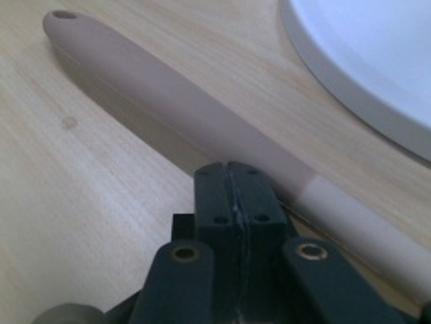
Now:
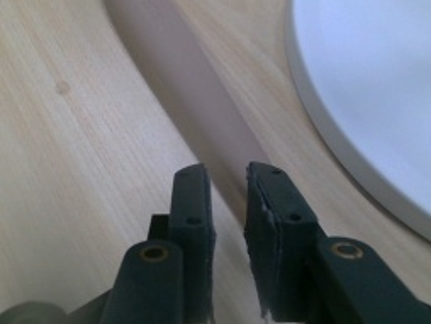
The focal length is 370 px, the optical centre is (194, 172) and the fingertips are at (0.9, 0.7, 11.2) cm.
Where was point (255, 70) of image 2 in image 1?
[266, 67]
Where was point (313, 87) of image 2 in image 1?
[335, 66]
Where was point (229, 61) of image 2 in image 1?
[238, 65]
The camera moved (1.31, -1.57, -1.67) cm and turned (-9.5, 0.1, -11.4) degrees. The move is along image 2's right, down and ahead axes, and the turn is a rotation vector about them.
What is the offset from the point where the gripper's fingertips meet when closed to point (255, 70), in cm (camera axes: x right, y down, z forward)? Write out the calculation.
Match in image 1: (266, 67)
Lens distortion: small
With the camera's turn undone = (266, 67) rotated by (9.5, -0.1, 11.4) degrees = (296, 15)
Shift in y = 15 - 70 = -55 px
Pixels from centre = 15 - 172 = -157 px
Depth = (focal length * move down - pixels from centre * move ahead) / shift = (370 * (-1.57) - (-157) * (-1.67)) / (-55) = (-580.9 - 262.19) / (-55) = -843.09 / (-55) = 15.3 cm
Right of the camera = (x - centre x) * depth / focal length = (255 - 194) * 15.3 / 370 = 2.5 cm
Down from the camera = (y - centre y) * depth / focal length = (70 - 172) * 15.3 / 370 = -4.2 cm
Offset = (right, down, depth) - fingertips = (2.5, -4.2, 15.3) - (0.9, 0.7, 11.2) = (1.6, -4.9, 4.1) cm
Would the fingertips close on that exact spot? no
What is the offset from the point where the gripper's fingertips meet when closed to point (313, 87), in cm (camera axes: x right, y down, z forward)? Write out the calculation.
Match in image 1: (335, 66)
Lens distortion: small
With the camera's turn undone = (335, 66) rotated by (9.5, -0.1, 11.4) degrees = (368, 29)
Shift in y = 29 - 87 = -58 px
Pixels from centre = 29 - 172 = -143 px
Depth = (focal length * move down - pixels from centre * move ahead) / shift = (370 * (-1.57) - (-143) * (-1.67)) / (-58) = (-580.9 - 238.81) / (-58) = -819.71 / (-58) = 14.1 cm
Right of the camera = (x - centre x) * depth / focal length = (313 - 194) * 14.1 / 370 = 4.5 cm
Down from the camera = (y - centre y) * depth / focal length = (87 - 172) * 14.1 / 370 = -3.2 cm
Offset = (right, down, depth) - fingertips = (4.5, -3.2, 14.1) - (0.9, 0.7, 11.2) = (3.6, -3.9, 2.9) cm
Would the fingertips close on that exact spot? no
